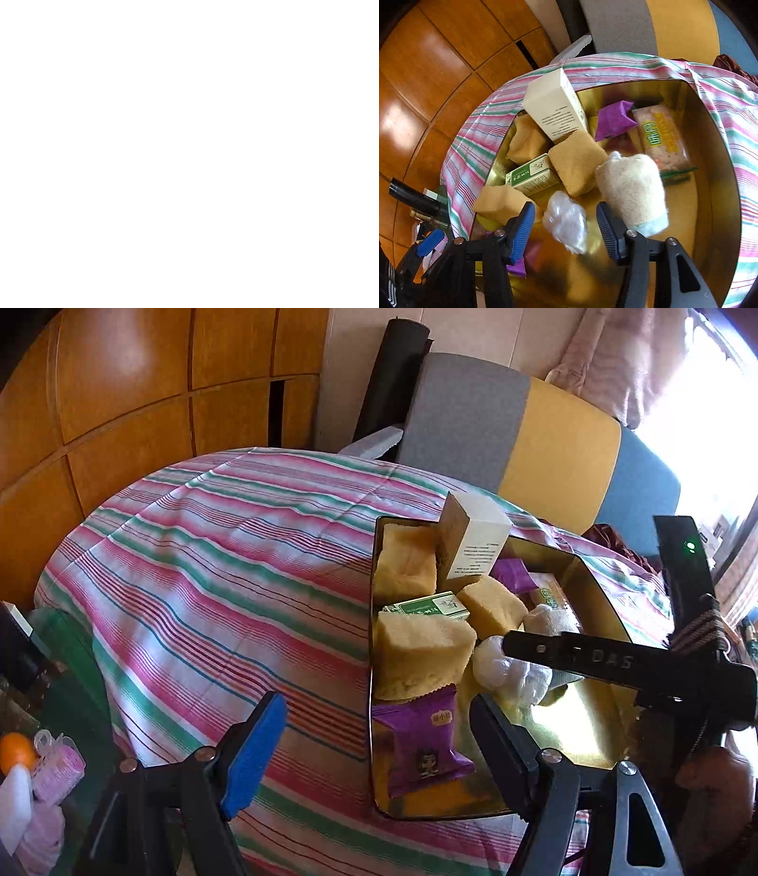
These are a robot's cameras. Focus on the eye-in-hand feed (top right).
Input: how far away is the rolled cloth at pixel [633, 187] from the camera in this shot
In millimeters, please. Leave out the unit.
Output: 104
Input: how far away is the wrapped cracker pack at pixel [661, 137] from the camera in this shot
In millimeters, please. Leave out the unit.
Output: 134
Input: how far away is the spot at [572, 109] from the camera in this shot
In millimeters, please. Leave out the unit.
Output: 154
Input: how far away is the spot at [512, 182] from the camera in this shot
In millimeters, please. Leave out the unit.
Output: 183
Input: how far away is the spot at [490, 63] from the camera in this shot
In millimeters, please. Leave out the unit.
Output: 651
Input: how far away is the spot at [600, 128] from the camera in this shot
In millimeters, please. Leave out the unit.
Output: 174
